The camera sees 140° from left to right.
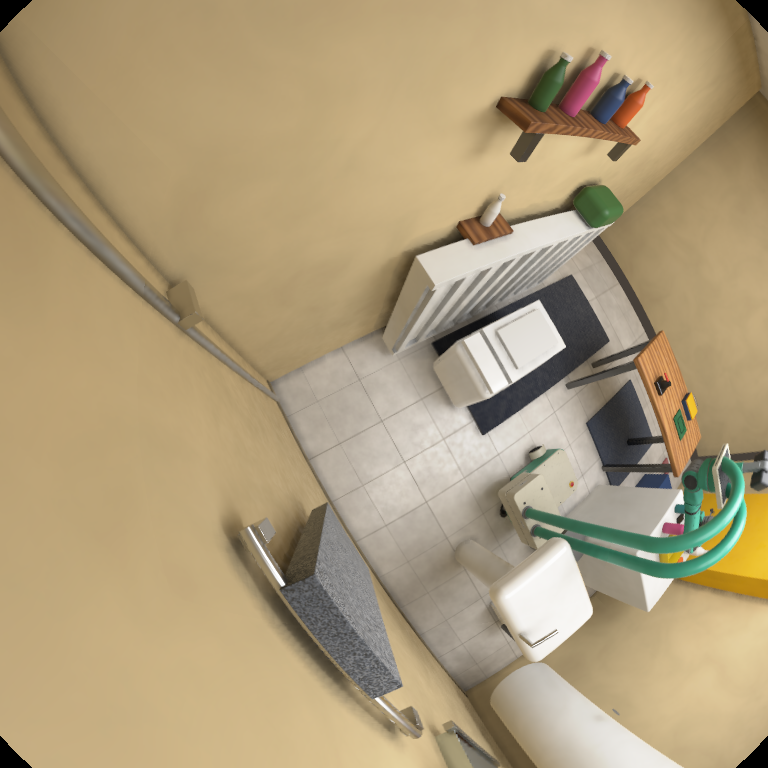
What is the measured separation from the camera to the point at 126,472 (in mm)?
241

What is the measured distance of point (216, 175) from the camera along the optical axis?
0.454m

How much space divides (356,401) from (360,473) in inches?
17.88

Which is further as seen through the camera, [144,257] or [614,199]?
[614,199]

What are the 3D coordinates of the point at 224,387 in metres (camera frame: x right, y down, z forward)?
(-0.454, 0.010, 0.815)

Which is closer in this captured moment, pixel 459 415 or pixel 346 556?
pixel 346 556

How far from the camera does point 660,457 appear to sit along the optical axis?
2289mm

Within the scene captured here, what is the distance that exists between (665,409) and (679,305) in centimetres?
175.1

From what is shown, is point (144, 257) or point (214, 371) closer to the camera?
point (144, 257)

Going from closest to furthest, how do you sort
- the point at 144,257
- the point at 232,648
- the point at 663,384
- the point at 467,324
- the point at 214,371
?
the point at 232,648
the point at 144,257
the point at 214,371
the point at 663,384
the point at 467,324

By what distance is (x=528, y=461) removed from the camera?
6.777 feet

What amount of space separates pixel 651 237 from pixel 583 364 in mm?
1675

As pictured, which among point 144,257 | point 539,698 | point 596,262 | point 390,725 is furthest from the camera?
point 596,262

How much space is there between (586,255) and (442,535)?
9.762 ft

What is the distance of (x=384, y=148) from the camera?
60.7cm

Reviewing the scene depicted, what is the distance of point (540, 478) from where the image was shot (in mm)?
1617

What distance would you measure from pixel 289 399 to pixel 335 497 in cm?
67.8

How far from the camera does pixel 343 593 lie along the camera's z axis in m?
0.444

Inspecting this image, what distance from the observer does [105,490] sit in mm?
195

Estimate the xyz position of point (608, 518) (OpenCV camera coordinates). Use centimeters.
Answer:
(154.0, 92.3, 163.0)

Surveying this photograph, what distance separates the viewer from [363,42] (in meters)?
0.304

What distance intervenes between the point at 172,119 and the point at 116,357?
1.263 feet

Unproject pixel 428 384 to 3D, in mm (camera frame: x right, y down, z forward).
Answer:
(295, 3, 2067)
